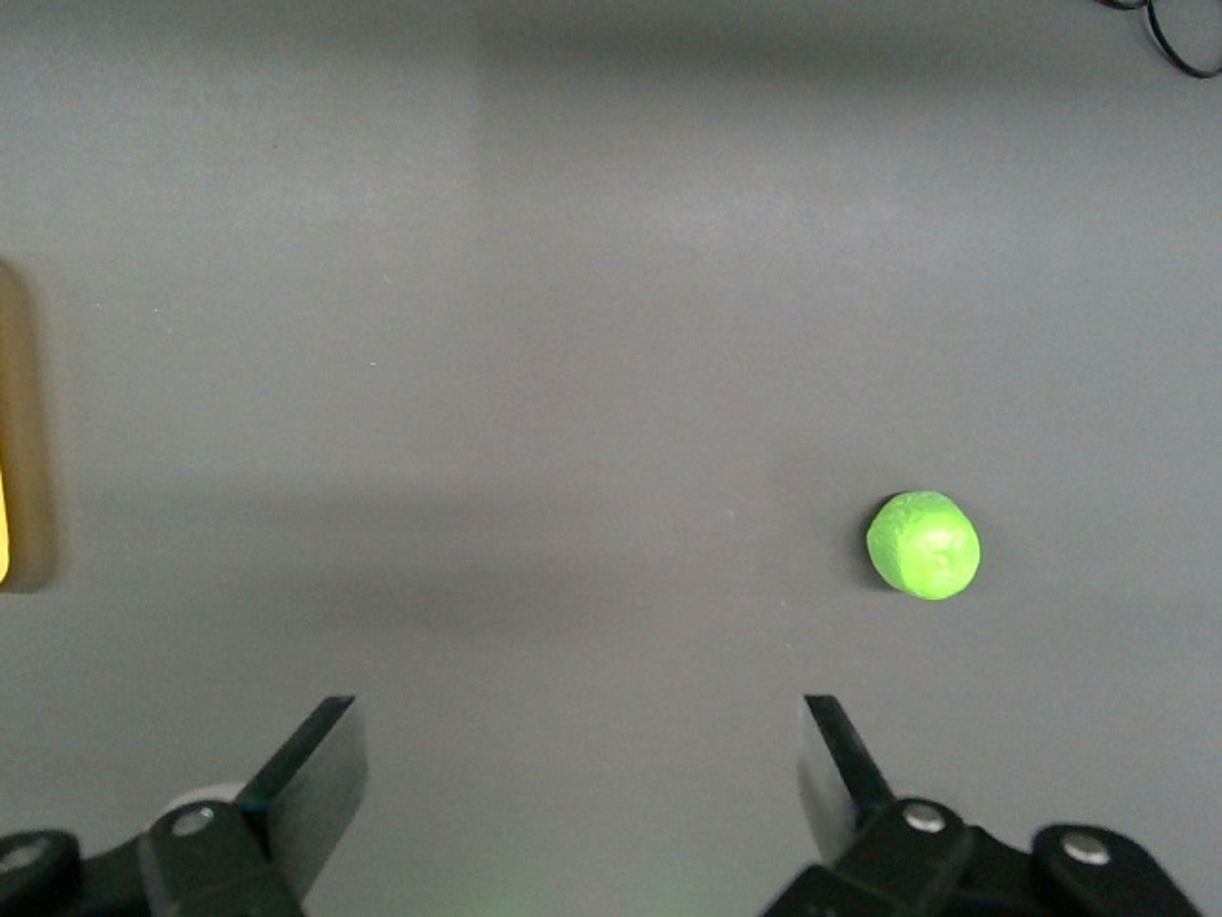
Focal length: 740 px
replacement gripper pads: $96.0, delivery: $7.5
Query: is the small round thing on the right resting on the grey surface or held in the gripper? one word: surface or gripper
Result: surface
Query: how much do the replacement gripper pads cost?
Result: $96.0
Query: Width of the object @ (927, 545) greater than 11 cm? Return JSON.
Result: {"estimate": false}
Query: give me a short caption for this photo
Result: open gripper above a grey surface with a lime green ball-like object
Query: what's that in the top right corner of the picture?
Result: a thin black cable or cord
